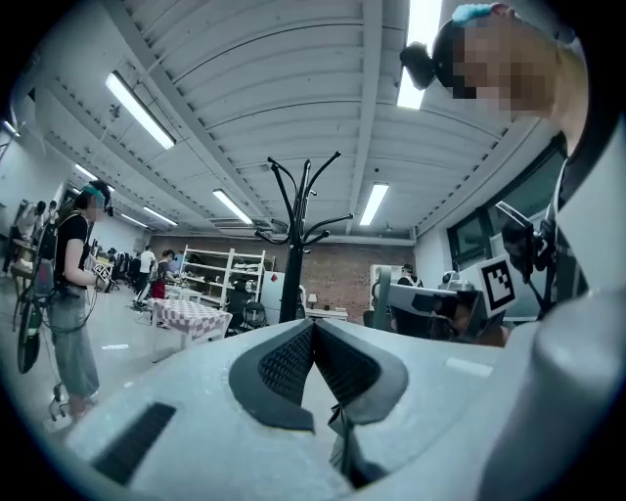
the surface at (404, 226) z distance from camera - 3416 millimetres.
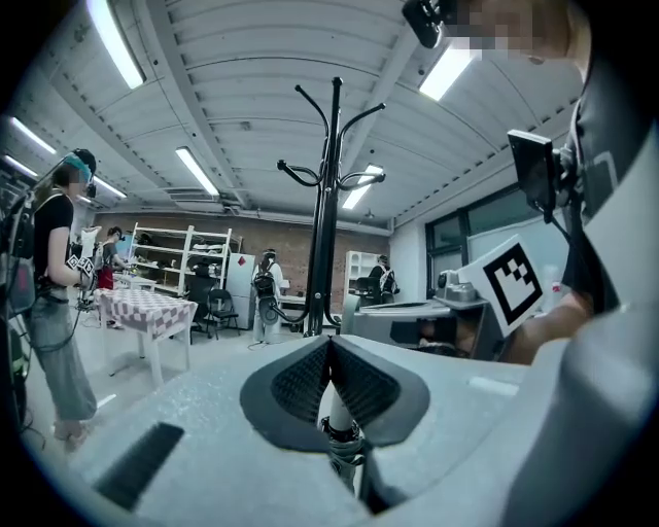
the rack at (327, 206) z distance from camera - 345 millimetres.
